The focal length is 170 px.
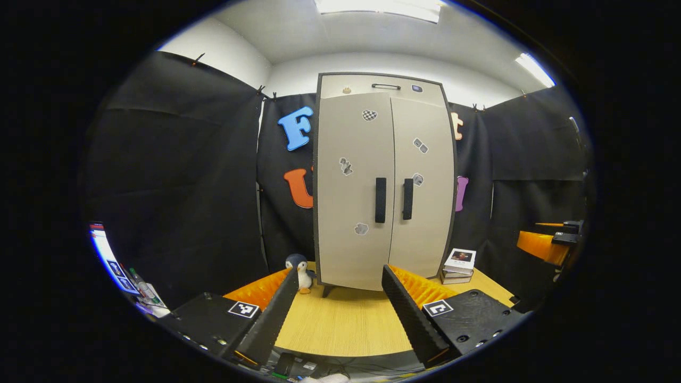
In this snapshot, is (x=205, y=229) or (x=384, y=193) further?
(x=205, y=229)

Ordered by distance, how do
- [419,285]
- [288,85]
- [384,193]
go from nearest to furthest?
[419,285]
[384,193]
[288,85]

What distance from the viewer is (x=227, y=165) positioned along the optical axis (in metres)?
0.893

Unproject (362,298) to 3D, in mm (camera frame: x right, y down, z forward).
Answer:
(108, 594, 700)

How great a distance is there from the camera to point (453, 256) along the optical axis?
0.814 meters

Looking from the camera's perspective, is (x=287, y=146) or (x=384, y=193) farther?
(x=287, y=146)

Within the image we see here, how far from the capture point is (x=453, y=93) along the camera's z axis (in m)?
1.075

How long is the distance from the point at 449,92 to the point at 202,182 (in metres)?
2.093

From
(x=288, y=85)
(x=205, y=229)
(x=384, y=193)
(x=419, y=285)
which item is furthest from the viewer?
(x=288, y=85)

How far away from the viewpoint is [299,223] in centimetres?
127.5

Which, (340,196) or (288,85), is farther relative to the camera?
(288,85)

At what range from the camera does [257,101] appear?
40.18 inches

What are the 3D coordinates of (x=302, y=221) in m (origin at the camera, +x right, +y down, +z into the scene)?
(-0.293, 0.243, 1.272)

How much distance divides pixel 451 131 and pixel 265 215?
1.368 metres

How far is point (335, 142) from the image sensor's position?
540mm

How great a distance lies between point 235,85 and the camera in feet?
2.433

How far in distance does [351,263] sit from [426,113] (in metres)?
0.674

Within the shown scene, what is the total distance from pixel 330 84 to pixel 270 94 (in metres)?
0.938

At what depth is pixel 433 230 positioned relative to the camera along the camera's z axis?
56.0 cm

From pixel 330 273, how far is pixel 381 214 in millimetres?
337

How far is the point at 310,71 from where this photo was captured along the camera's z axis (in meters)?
1.328

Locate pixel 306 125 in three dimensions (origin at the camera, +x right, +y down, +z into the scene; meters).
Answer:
(-0.260, -0.586, 1.178)

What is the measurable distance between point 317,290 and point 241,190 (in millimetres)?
882
